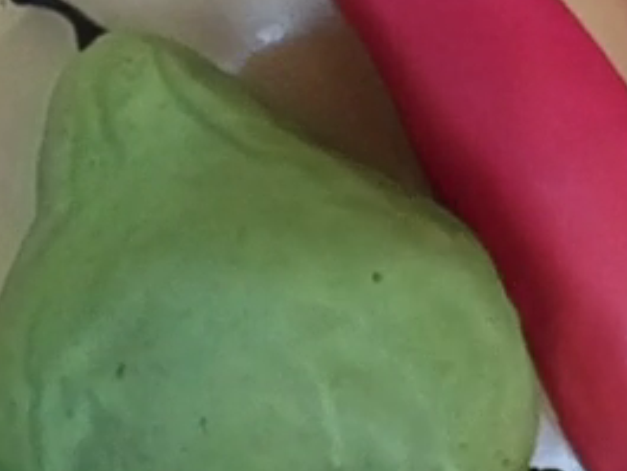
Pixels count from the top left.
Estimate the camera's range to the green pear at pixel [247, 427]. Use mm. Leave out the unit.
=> 78
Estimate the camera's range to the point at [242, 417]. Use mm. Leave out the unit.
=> 78
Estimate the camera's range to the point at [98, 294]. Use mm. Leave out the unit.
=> 83
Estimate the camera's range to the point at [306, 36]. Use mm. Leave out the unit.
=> 128
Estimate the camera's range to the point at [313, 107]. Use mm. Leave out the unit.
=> 129
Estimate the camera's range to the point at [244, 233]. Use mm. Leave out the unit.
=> 81
